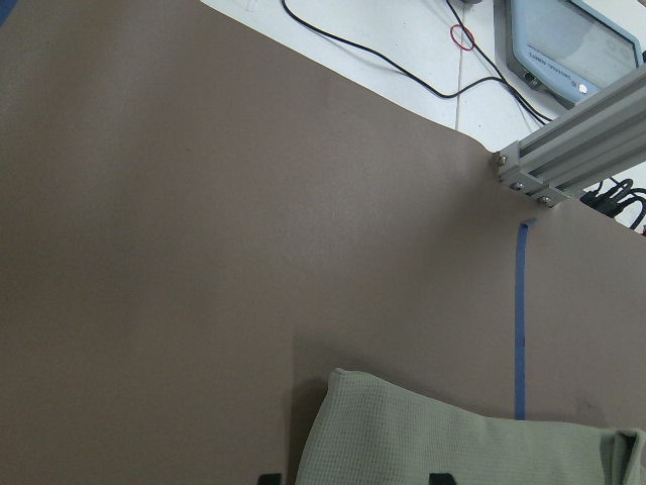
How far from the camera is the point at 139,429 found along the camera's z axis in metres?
0.229

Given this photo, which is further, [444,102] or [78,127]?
[444,102]

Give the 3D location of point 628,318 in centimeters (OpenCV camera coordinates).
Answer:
(28.5, 6.9, 43.7)

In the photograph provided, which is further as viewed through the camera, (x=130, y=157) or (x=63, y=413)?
(x=130, y=157)

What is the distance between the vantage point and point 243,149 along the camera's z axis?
1.008 ft

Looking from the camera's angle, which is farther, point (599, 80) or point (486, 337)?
point (599, 80)

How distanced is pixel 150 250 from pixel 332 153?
0.481 feet

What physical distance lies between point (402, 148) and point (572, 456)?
10.46 inches

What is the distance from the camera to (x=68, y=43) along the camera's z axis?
275mm

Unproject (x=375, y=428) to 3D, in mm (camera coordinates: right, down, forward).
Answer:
(32, 111, 284)

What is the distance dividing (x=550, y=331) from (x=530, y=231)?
0.087 meters

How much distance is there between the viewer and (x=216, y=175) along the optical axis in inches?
11.50

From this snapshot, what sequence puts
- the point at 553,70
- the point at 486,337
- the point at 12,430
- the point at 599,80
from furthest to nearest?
1. the point at 599,80
2. the point at 553,70
3. the point at 486,337
4. the point at 12,430

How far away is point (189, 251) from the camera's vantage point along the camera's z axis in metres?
0.269

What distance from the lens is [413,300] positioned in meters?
0.330

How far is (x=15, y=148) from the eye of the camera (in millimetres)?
245

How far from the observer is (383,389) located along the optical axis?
288 mm

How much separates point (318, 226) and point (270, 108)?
90mm

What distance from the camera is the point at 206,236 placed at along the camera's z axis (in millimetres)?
276

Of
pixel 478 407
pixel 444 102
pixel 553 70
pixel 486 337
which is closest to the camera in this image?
pixel 478 407

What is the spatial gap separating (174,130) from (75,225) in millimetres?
83

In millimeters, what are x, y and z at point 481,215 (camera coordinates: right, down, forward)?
(131, -24, 388)

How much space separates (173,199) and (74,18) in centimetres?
12.7
